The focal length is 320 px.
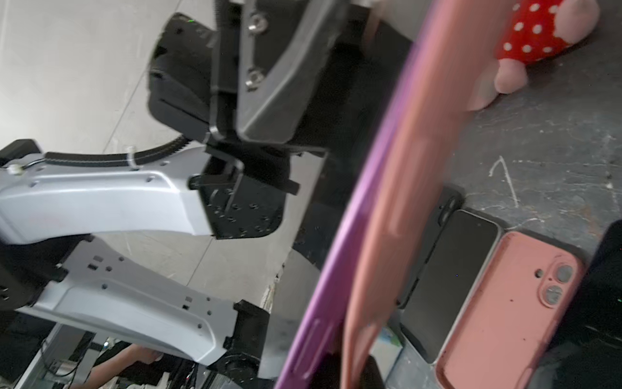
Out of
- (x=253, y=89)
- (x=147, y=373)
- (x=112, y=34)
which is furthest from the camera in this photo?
(x=147, y=373)

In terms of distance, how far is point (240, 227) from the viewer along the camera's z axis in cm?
26.6

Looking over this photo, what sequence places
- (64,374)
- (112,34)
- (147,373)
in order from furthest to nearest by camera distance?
1. (147,373)
2. (64,374)
3. (112,34)

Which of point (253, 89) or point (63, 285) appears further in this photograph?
point (63, 285)

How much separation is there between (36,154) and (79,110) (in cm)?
37.3

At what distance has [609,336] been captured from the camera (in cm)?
19.3

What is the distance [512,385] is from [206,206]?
269 millimetres

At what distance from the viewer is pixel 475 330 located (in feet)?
0.929

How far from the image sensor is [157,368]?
1216mm

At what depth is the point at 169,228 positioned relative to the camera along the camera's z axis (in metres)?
0.282

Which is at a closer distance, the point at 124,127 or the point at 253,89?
the point at 253,89

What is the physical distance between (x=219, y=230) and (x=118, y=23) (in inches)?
20.33

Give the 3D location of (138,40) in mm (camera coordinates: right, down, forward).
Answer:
(-303, -257, 610)

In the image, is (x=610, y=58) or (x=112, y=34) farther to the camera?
(x=112, y=34)

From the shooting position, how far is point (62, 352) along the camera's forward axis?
2.581 ft

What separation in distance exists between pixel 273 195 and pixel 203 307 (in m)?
0.260

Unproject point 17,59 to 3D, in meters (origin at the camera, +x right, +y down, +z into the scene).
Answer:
(-0.477, -0.208, 0.588)

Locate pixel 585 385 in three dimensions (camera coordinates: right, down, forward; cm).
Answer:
(18.1, 11.8, 19.5)

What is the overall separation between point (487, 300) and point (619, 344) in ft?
0.335

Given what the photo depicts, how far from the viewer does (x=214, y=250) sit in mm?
759

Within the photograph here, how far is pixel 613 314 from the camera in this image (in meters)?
0.196

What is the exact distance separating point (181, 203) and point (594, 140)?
13.80 inches

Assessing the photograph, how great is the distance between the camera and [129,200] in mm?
273
